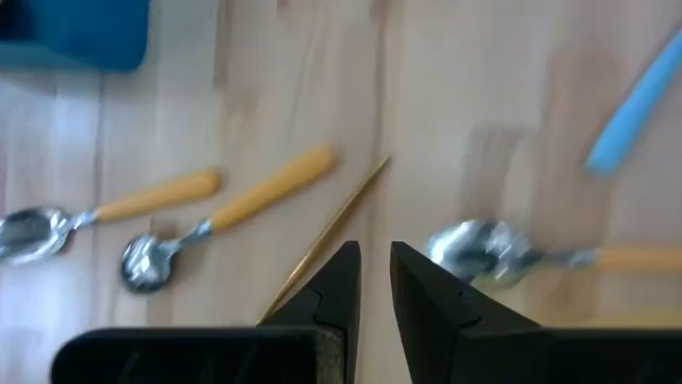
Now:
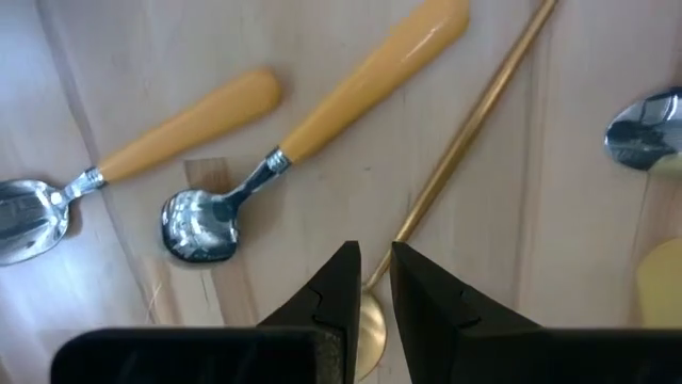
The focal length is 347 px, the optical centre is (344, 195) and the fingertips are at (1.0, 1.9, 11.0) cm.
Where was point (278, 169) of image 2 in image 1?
[205, 233]
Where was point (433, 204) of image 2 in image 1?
[311, 267]
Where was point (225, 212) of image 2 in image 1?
[166, 257]
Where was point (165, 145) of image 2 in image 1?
[142, 203]
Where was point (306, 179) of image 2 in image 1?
[223, 244]
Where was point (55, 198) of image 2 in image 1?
[62, 224]
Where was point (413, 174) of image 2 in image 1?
[295, 251]
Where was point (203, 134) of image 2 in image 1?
[165, 201]
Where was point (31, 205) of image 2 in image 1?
[45, 226]
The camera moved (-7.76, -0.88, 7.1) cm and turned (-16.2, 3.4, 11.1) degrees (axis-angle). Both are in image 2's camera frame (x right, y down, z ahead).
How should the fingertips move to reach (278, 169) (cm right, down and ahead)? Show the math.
Same point in image 1: (205, 233)
Lens distortion: small
With the camera's turn undone = (205, 233) rotated by (16.2, -3.4, -11.1) degrees = (181, 163)
Disparity in x = 181 - 278 = -97 px
Pixels from centre = 181 - 344 = -163 px
Depth = (focal length * move right - pixels from centre * move ahead) / disparity = (347 * (-7.76) - (-163) * 7.1) / (-97) = (-2692.72 - (-1157.3)) / (-97) = -1535.42 / (-97) = 15.8 cm
Right of the camera = (x - centre x) * depth / focal length = (278 - 344) * 15.8 / 347 = -3.0 cm
Down from the camera = (y - centre y) * depth / focal length = (169 - 195) * 15.8 / 347 = -1.2 cm
From the fingertips = (right, down, depth) - fingertips = (-3.0, -1.2, 15.8) - (1.0, 1.9, 11.0) = (-4.0, -3.1, 4.8) cm
Between the fingers? no
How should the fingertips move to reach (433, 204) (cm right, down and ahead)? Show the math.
Same point in image 1: (311, 267)
Lens distortion: small
With the camera's turn undone = (311, 267) rotated by (16.2, -3.4, -11.1) degrees = (296, 175)
Disparity in x = 296 - 433 = -137 px
Pixels from centre = 296 - 344 = -48 px
Depth = (focal length * move right - pixels from centre * move ahead) / disparity = (347 * (-7.76) - (-48) * 7.1) / (-137) = (-2692.72 - (-340.8)) / (-137) = -2351.92 / (-137) = 17.2 cm
Right of the camera = (x - centre x) * depth / focal length = (433 - 344) * 17.2 / 347 = 4.4 cm
Down from the camera = (y - centre y) * depth / focal length = (204 - 195) * 17.2 / 347 = 0.4 cm
From the fingertips = (right, down, depth) - fingertips = (4.4, 0.4, 17.2) - (1.0, 1.9, 11.0) = (3.4, -1.5, 6.2) cm
Between the fingers? no
